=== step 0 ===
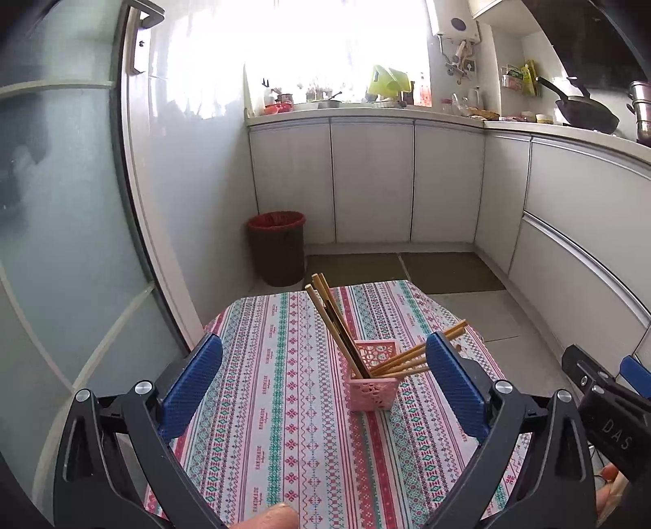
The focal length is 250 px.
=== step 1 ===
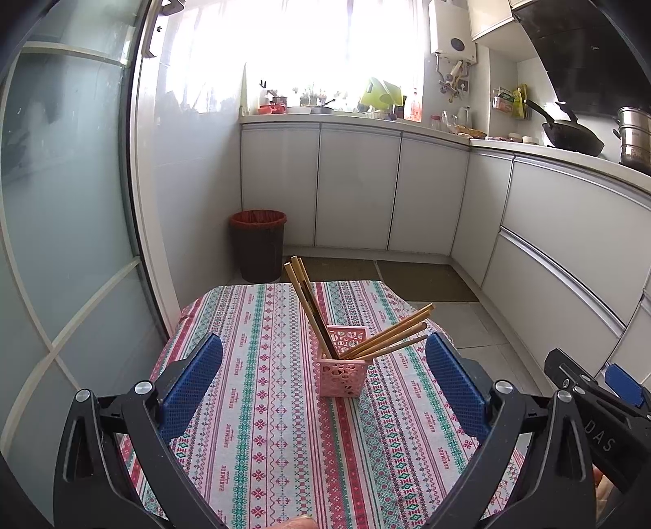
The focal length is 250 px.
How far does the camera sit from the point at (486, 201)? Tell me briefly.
Maybe 98.4 cm.

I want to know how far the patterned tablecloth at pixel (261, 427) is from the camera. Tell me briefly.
Depth: 30.6 cm.

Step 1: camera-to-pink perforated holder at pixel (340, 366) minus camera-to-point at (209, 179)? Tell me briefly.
Approximately -50.0 cm.

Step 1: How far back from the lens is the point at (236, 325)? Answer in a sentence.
It's 51.0 cm away.

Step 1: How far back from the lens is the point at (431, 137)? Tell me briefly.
Somewhere near 106.7 cm.

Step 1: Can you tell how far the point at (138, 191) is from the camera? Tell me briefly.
About 33.7 cm from the camera.

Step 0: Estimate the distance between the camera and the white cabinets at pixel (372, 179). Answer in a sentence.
That's 114.7 cm.

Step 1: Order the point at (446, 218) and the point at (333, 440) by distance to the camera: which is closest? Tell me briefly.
Going with the point at (333, 440).

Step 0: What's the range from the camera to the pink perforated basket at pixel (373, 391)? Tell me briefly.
About 31.3 cm.

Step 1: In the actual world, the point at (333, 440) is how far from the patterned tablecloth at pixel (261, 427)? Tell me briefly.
Somewhere around 10.8 cm.

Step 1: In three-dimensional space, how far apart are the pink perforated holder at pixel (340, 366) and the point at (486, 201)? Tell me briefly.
Straight line: 108.2 cm.

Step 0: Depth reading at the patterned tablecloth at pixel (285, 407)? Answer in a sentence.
I'd say 36.0 cm.

